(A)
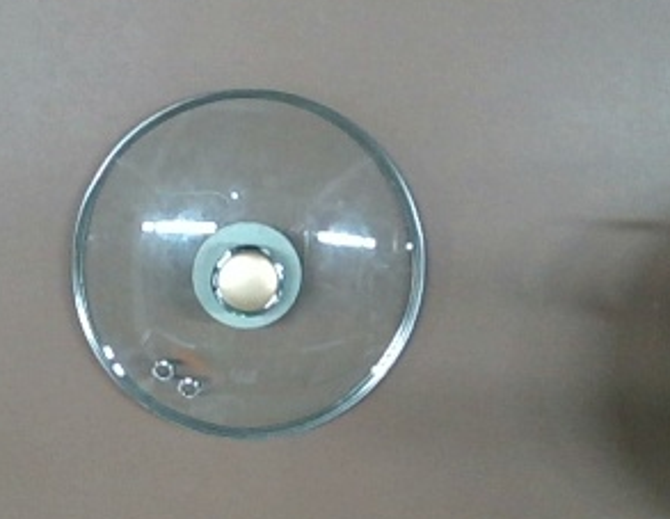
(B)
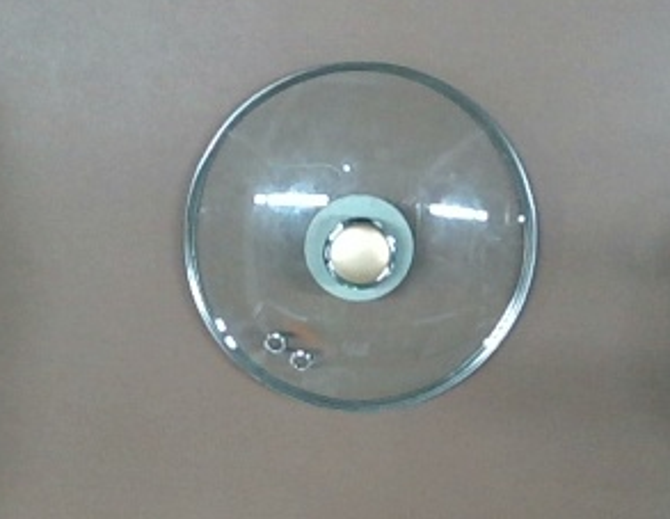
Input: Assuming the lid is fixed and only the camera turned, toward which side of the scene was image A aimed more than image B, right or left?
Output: right
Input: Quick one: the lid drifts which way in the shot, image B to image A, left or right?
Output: left
